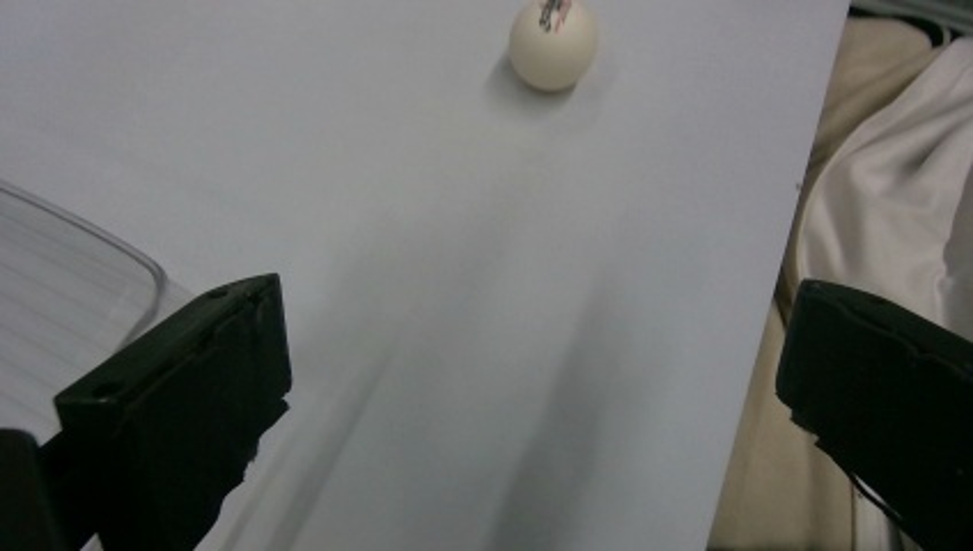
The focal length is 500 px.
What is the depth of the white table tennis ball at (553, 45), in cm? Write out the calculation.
Actual size ≈ 3.8 cm
Opposite edges: (510, 45), (595, 45)
Apparent size = 595 - 510 = 85 px
Distance = focal length * actual size / apparent size = 500 * 3.8 / 85 = 22.4 cm
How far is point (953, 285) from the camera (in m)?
0.226
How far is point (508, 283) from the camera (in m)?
0.208
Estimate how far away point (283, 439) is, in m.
0.187
